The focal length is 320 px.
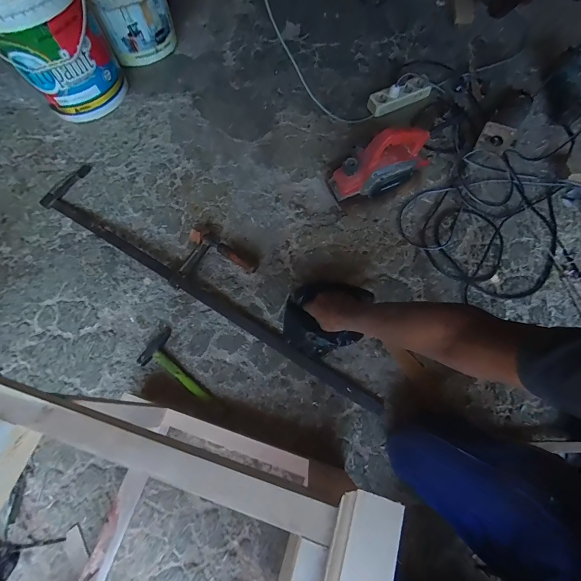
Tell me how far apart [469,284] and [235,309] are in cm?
57.6

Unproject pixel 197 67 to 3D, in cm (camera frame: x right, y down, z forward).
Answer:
(-32.5, -77.4, 112.1)

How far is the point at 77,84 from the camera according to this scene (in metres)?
0.958

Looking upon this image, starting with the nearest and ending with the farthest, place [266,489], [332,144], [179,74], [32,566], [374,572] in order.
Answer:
[374,572], [266,489], [32,566], [332,144], [179,74]

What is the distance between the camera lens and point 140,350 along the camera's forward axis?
768 mm

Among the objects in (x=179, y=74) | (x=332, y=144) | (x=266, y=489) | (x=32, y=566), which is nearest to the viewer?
(x=266, y=489)

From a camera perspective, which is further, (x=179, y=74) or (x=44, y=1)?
(x=179, y=74)

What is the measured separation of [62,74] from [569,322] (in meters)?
1.479

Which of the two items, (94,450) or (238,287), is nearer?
(94,450)

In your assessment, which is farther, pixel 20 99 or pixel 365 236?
pixel 20 99

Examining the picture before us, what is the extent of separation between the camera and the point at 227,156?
966 millimetres

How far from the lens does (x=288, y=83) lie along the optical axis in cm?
109.0

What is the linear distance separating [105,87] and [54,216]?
439mm

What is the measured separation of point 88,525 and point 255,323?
20.09 inches

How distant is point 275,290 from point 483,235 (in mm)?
563

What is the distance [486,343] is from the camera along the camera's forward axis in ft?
1.145

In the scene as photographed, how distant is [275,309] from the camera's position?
0.795 metres

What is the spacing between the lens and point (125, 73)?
1.085 metres

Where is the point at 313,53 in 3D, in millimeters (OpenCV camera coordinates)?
(78, -820, 1113)

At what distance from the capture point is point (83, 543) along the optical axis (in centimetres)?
61.7

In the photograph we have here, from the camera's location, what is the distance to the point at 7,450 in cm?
33.1

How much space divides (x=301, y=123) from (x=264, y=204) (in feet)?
0.987

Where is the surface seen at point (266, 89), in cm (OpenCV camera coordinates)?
(-7.9, -67.0, 107.6)
